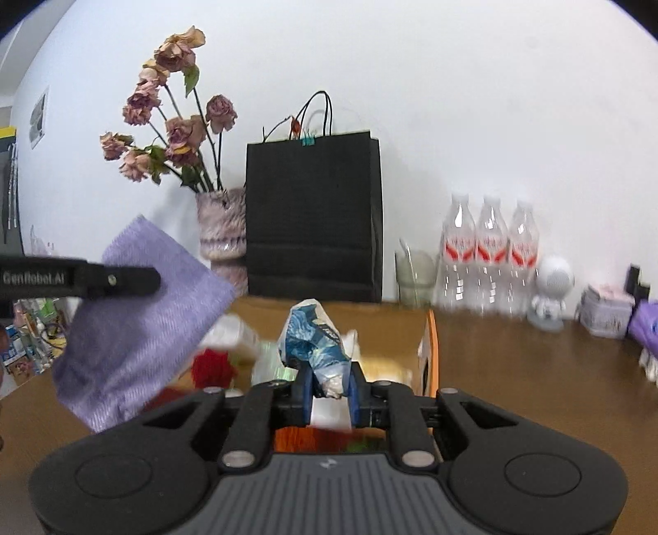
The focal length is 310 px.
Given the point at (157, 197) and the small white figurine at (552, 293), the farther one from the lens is the point at (157, 197).
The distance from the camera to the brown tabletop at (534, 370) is 36.5 centimeters.
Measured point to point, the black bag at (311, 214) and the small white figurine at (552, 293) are 47.5 centimeters apart.
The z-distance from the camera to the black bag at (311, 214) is 53.2 centimeters.
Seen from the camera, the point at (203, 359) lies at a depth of 35.1 centimeters.
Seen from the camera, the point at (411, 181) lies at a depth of 55.6 centimeters.
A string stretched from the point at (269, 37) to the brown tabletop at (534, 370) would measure 85.8 centimeters.
